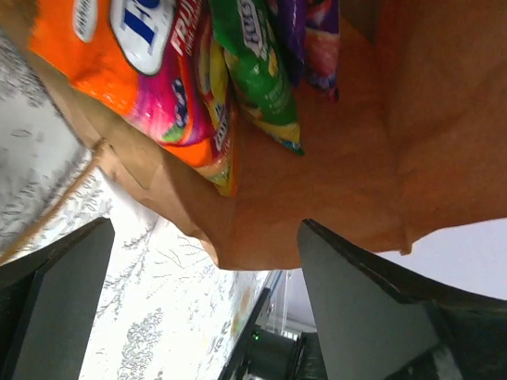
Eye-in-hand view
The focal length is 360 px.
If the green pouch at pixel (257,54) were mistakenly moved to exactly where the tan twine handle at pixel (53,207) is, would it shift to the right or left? left
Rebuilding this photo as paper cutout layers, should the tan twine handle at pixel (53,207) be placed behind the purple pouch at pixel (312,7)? no
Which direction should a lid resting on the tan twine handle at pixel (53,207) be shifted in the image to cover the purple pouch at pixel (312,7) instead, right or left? right
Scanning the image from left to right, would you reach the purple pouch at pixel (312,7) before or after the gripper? after
